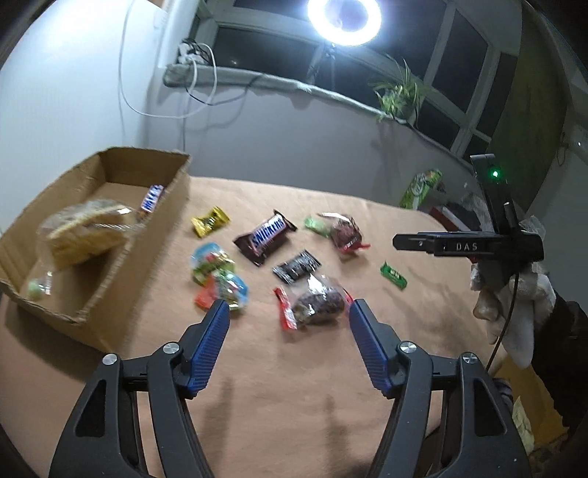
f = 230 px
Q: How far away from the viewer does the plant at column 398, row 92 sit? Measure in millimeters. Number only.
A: 618
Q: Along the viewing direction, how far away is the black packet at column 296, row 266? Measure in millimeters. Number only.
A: 247
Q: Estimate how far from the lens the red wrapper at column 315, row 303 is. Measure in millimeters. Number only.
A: 190
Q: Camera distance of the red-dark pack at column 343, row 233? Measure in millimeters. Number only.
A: 296
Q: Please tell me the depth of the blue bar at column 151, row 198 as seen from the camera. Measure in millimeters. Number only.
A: 234
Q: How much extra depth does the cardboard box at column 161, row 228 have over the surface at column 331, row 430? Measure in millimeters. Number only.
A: 75
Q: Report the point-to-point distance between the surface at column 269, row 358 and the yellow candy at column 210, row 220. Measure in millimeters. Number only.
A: 174
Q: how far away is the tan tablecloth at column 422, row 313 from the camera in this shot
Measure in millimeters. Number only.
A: 252
